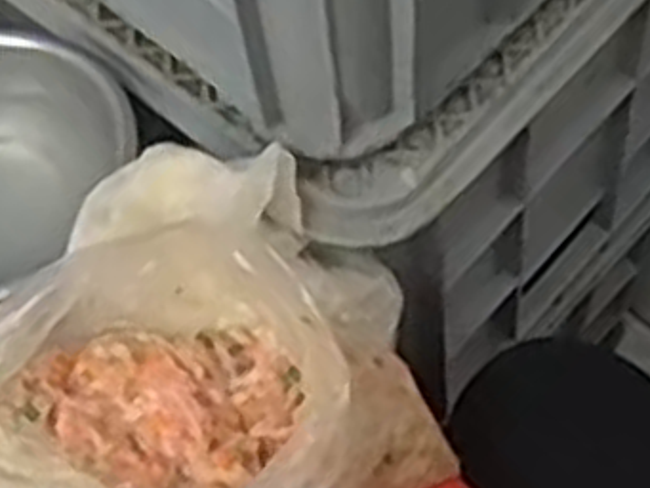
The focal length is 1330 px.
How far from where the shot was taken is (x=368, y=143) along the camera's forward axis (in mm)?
629

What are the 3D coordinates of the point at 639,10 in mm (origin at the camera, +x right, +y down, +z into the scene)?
(175, -130, 736)

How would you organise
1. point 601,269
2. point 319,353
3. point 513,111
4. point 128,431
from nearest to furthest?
point 319,353 < point 128,431 < point 513,111 < point 601,269

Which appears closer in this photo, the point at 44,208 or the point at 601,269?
the point at 44,208

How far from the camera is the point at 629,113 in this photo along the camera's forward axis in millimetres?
822

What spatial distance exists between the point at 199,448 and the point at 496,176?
24.8 cm

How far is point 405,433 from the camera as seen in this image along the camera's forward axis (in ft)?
1.91

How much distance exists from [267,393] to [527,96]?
8.15 inches

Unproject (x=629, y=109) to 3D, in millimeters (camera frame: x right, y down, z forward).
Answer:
(189, -83, 818)

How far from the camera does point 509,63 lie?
667 mm

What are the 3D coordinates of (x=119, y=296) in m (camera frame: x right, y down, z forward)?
(-0.092, 0.024, 0.598)

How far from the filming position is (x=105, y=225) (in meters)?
0.61

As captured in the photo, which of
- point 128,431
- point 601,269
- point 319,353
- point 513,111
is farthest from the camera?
point 601,269

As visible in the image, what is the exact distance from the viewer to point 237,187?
0.61 metres

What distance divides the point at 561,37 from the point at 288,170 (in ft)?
0.56

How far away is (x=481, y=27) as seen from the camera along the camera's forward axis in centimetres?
64.3

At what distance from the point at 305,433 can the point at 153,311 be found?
112 mm

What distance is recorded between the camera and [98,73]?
2.222 feet

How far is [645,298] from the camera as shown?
4.109ft

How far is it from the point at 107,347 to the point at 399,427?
0.453ft

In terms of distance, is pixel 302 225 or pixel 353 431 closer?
pixel 353 431

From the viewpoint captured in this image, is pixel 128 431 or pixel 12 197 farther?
pixel 12 197

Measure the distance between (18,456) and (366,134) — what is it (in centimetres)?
21.5
